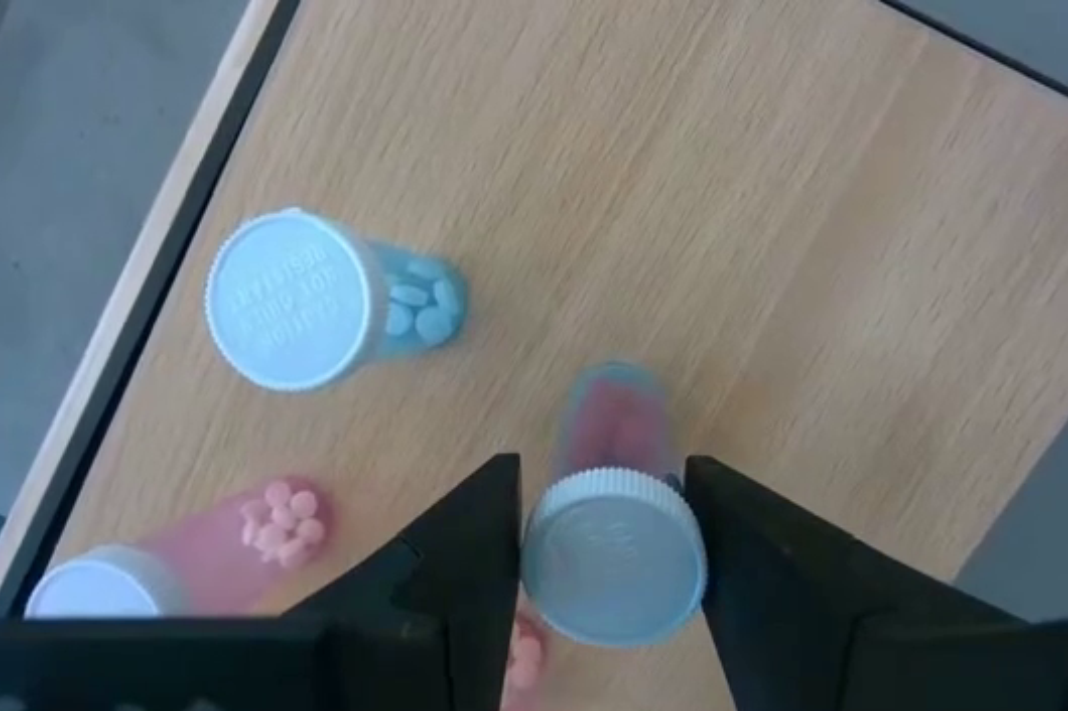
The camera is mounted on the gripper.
Prompt: Is the pink bottle at column 206, row 564's center x pixel coordinate less than the white cap at column 613, row 546's?
Response: yes

Prompt: To widen the gap between the pink bottle at column 206, row 564 and the white cap at column 613, row 546 by moving only the pink bottle at column 206, row 564, should it be shoved left or right in the image?
Response: left

